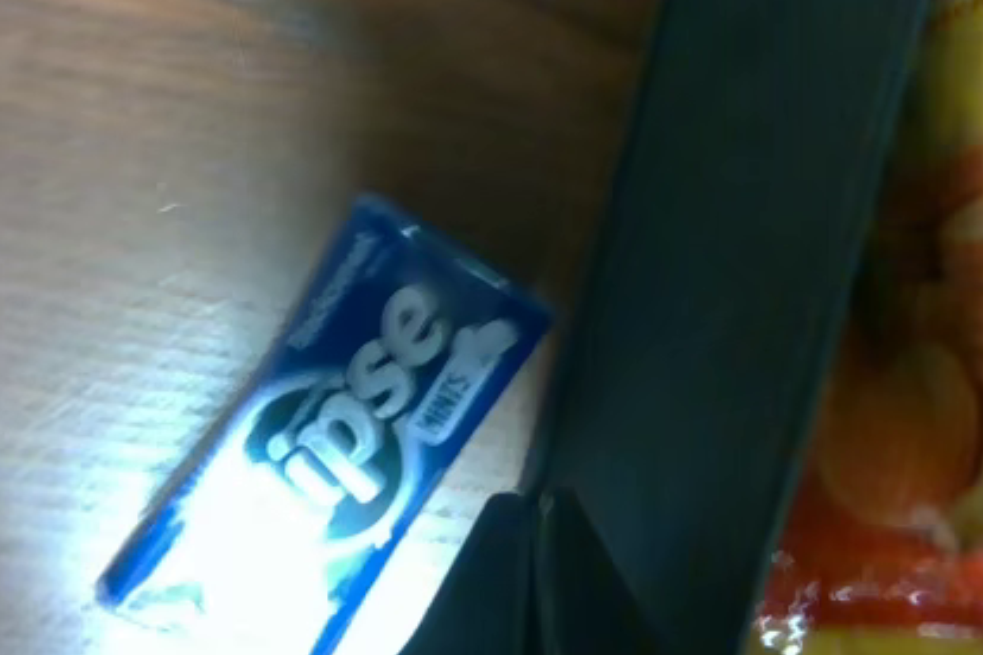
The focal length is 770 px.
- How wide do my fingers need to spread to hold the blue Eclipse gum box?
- 3.3 centimeters
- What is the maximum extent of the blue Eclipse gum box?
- 7.1 centimeters
